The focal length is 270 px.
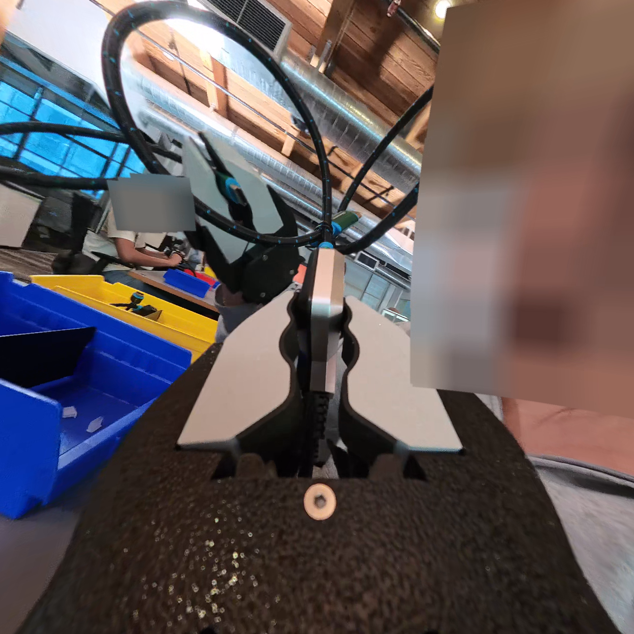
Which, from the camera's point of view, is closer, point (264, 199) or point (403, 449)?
point (403, 449)

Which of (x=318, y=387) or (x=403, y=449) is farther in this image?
(x=318, y=387)

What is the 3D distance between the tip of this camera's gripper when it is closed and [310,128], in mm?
112

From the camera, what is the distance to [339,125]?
254.9 cm

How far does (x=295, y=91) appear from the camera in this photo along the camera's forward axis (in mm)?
162

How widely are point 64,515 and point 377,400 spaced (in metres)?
0.30

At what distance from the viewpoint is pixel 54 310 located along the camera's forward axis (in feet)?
1.24

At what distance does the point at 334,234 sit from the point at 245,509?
158 mm

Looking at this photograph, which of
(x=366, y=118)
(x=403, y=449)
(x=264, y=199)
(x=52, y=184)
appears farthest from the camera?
(x=366, y=118)

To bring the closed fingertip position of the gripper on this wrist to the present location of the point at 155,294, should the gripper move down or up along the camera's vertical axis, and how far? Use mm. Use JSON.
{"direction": "up", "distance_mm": 143}

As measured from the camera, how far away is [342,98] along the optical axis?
2370 millimetres

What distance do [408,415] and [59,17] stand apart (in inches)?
226.80

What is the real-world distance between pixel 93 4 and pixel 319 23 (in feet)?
9.97

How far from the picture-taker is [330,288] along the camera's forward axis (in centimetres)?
10.9

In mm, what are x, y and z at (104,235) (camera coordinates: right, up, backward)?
(-1458, 556, -1825)

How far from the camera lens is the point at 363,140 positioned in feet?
8.62

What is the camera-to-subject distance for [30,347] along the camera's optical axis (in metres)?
0.29

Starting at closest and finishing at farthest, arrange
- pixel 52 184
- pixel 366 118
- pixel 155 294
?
pixel 52 184 < pixel 155 294 < pixel 366 118

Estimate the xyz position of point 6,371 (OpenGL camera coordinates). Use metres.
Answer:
(-0.328, -0.058, -0.281)

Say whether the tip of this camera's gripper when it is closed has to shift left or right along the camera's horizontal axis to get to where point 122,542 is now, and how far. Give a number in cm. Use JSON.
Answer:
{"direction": "left", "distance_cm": 3.5}

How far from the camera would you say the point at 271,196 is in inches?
8.81

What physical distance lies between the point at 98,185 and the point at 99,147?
6969 millimetres

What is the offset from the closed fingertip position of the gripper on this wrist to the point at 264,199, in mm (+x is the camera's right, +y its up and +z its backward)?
(-44, 88, -77)

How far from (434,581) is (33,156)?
6.88 metres

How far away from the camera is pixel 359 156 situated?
287.9 centimetres

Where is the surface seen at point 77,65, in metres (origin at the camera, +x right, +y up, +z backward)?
(-3.031, 3.177, -3.361)

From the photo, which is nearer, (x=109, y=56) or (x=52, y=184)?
(x=109, y=56)
